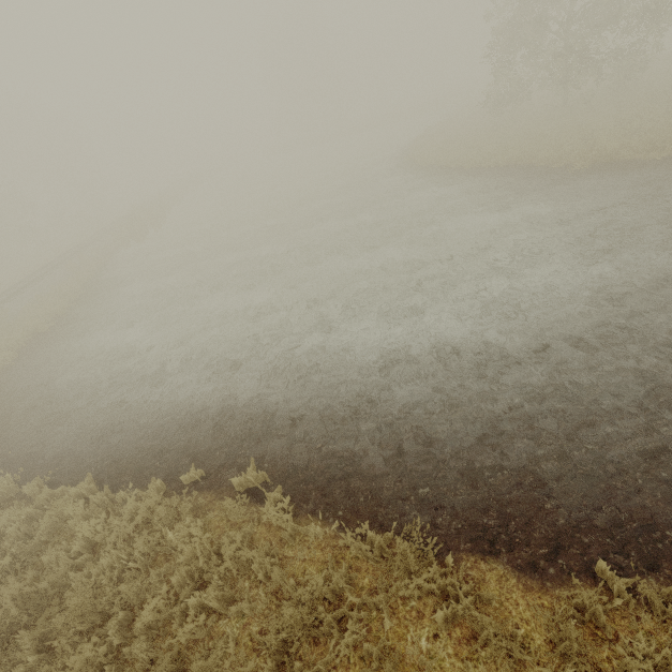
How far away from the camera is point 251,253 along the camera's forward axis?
17065mm

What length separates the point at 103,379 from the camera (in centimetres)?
1062

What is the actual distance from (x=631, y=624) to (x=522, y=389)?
332 cm

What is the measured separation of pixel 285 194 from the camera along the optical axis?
27.3m

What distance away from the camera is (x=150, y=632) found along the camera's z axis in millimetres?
4423

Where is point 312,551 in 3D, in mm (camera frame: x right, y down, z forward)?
(-319, 2909, 4642)

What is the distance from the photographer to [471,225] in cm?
1251

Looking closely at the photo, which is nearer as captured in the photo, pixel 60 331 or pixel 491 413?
pixel 491 413

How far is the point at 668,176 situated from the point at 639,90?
15217mm

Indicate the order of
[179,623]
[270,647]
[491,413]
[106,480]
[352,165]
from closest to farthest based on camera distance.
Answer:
[270,647], [179,623], [491,413], [106,480], [352,165]

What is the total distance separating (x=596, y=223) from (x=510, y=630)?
10.9m

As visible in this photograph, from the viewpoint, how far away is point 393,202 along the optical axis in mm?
17436

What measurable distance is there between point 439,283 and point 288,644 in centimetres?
859

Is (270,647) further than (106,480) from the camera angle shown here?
No

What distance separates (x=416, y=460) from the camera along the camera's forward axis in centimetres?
554

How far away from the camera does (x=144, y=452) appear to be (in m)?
7.40

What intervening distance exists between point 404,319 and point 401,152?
77.2 feet

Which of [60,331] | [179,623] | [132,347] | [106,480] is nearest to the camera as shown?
[179,623]

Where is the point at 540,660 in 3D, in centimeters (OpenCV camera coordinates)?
(202, 320, 340)

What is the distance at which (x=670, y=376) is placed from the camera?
18.2 ft

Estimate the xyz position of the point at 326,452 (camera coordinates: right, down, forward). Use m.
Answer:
(-0.17, 2.08, 6.13)

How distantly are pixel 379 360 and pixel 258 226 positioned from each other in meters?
16.2

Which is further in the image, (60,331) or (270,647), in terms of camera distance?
(60,331)
